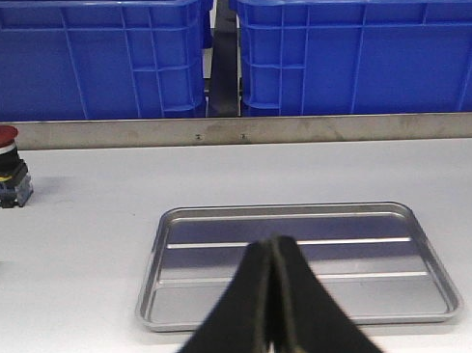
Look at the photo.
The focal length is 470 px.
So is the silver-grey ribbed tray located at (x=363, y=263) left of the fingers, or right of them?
right
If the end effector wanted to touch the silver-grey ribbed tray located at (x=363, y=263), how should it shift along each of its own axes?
right by 0.078 m, then down by 0.161 m, then forward by 0.240 m
